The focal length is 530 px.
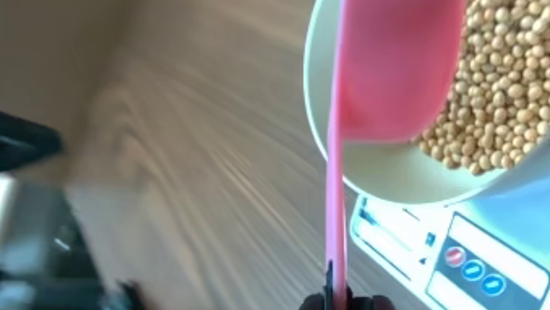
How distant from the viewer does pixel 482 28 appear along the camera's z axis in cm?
25.2

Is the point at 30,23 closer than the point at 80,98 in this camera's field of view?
Yes

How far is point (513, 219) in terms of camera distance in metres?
0.26

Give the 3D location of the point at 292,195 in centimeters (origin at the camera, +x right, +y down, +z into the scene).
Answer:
(1.7, 3.4, 45.7)

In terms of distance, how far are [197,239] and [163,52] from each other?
0.30 m

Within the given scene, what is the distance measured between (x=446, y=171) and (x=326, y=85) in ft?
0.27

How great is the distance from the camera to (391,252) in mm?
335

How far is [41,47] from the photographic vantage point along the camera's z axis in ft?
3.05

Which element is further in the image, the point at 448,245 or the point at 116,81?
the point at 116,81

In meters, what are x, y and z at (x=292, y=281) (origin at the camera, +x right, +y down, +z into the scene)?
(0.017, 0.103, 0.439)

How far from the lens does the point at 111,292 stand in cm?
68.8

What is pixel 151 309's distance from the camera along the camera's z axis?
25.44 inches

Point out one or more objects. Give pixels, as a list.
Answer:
- scoop (395, 15)

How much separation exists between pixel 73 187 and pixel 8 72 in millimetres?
219

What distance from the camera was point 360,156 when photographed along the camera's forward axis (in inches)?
10.77

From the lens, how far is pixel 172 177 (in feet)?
2.17

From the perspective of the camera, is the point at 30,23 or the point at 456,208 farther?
the point at 30,23

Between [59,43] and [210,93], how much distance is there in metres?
0.44
